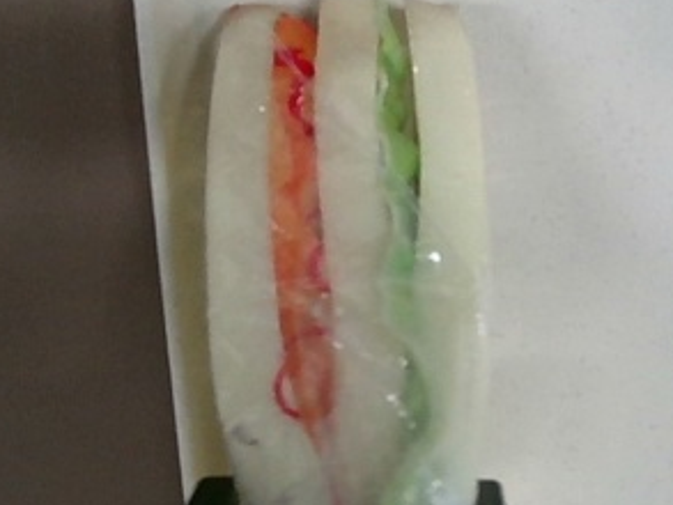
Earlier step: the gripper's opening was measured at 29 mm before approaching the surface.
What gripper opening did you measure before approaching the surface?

29 mm

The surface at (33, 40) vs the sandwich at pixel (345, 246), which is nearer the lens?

the sandwich at pixel (345, 246)

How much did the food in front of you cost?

The photo doesn't show a price, so I can't tell.

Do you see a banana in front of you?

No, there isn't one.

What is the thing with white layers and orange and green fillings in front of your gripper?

A wrapped sandwich.

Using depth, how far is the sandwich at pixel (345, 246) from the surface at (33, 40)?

approximately 9.3 centimeters

